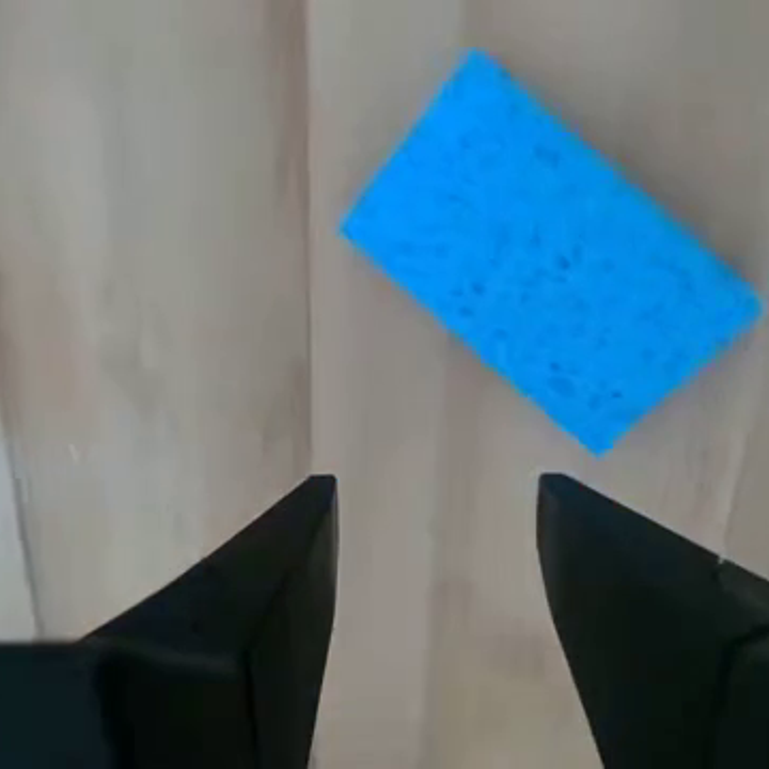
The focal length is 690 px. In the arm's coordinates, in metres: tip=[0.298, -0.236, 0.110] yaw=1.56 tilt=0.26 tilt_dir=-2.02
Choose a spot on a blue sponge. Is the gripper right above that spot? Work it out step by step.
Blue sponge: at (509, 227)
Spot straight below the gripper: (495, 375)
Offset right in the image ≈ 0.003 m
Offset up in the image ≈ 0.043 m
Image right, in the arm's axes = (cos(yaw), sin(yaw)) = (cos(1.56), sin(1.56)) = (0.011, 1.000)
Image up, in the arm's axes = (-sin(yaw), cos(yaw)) = (-1.000, 0.011)
Move = offset right × image right + offset up × image up = 0.003 × (0.011, 1.000) + 0.043 × (-1.000, 0.011) = (-0.043, 0.003) m
Goal = tip + move = (0.298, -0.236) + (-0.043, 0.003) = (0.255, -0.233) m
Length of the move = √((-0.043)² + 0.003²) = 0.043 m
Lined up (within 0.02 m)? 0.043 ≥ 0.02, so no
